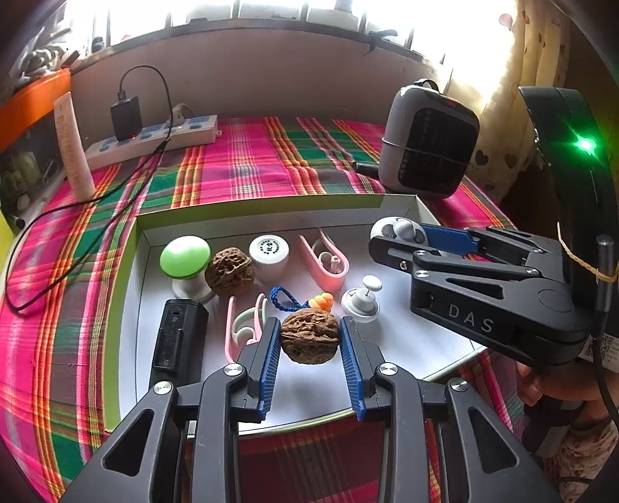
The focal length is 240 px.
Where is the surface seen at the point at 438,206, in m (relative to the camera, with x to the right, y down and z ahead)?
(0.166, -0.073, 0.268)

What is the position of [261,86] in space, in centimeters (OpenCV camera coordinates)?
(-9.8, -36.1, 38.4)

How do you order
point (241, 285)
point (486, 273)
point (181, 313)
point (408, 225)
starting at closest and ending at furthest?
point (486, 273) < point (181, 313) < point (241, 285) < point (408, 225)

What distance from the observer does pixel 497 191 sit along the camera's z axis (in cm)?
62.3

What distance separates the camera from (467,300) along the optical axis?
73 mm

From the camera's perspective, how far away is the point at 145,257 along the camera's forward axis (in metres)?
0.153

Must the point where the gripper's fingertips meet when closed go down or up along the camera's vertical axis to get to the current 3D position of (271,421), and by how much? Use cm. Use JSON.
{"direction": "down", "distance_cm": 5.0}

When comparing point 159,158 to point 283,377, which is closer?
point 283,377

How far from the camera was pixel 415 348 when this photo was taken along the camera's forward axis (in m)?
0.145

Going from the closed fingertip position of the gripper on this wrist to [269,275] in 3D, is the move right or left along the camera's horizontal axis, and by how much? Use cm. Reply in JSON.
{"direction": "left", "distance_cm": 2.6}

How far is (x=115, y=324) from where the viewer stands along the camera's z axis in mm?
97

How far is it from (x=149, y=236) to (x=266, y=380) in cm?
15.0

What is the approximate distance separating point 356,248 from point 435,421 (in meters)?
0.149

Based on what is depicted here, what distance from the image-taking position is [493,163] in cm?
53.3

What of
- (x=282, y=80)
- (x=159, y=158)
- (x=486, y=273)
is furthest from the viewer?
(x=282, y=80)

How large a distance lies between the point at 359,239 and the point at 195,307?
140mm

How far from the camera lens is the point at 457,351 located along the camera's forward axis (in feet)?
0.471

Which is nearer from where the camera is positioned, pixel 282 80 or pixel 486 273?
pixel 486 273

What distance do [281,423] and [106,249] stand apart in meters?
0.202

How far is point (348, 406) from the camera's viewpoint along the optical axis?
0.116m

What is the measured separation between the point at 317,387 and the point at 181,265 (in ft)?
0.346

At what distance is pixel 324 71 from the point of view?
390 millimetres

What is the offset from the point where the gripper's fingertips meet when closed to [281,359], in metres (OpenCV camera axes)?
(-0.016, 0.022, 0.000)

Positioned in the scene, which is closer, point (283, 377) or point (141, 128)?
point (283, 377)

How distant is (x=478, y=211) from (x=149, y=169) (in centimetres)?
46.9

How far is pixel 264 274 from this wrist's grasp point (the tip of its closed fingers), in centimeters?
4.7

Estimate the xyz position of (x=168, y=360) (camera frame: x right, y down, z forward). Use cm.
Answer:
(-7.1, 4.9, 9.7)
